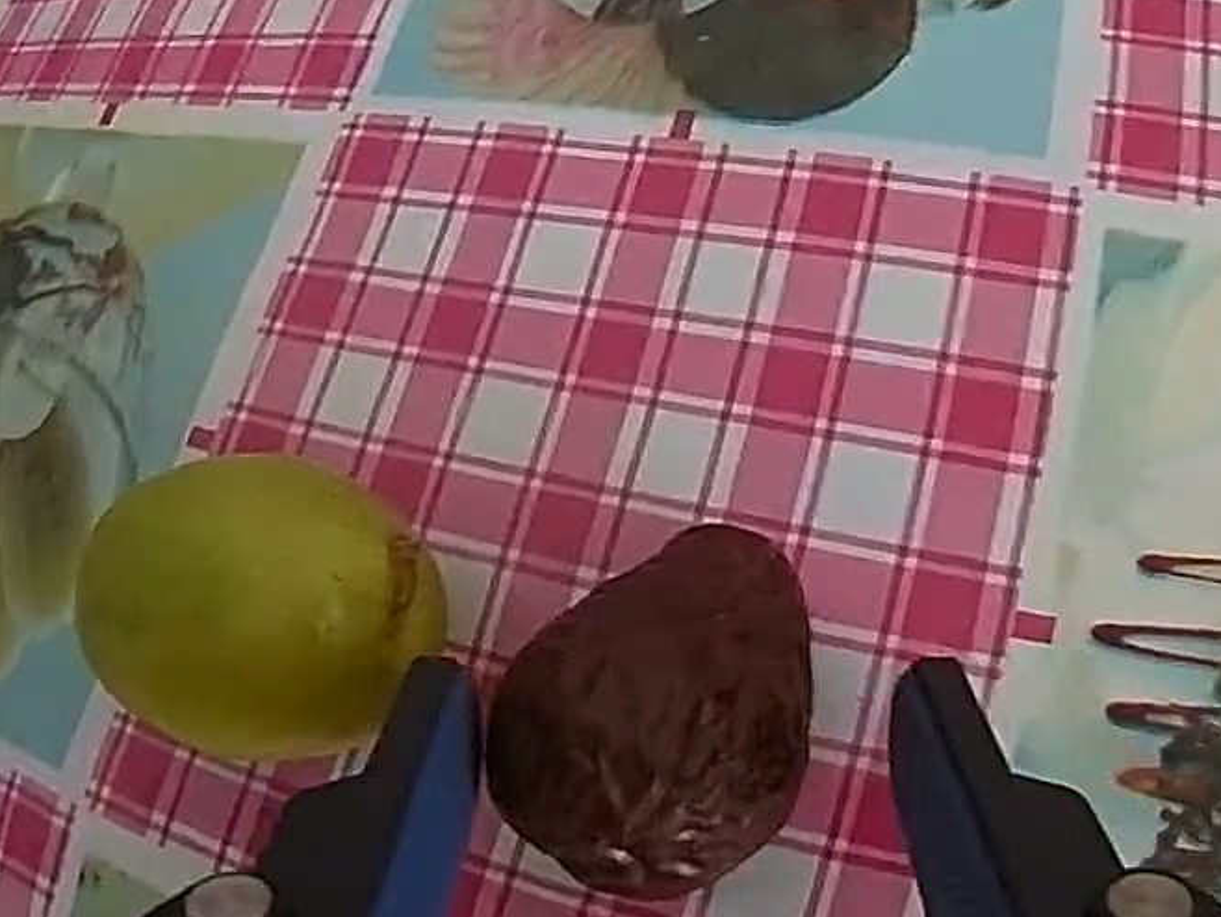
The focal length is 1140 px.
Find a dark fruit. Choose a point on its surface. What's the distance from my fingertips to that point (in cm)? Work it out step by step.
Where the fingertips would meet: at (684, 711), depth: about 12.9 cm
Dark fruit: at (654, 724), depth: about 11.4 cm
Ahead = object depth - fingertip depth = 11.4 - 12.9 = -1.5 cm
Right of the fingertips: about -0.3 cm
Down from the fingertips: about -0.3 cm
Straight-line distance = sqrt(ahead^2 + right^2 + down^2) = sqrt((-1.5)^2 + (-0.3)^2 + (-0.3)^2) = 1.6 cm
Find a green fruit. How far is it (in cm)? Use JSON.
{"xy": [251, 607], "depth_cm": 12.5}
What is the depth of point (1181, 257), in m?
0.149
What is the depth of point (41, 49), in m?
0.228
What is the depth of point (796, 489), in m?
0.151
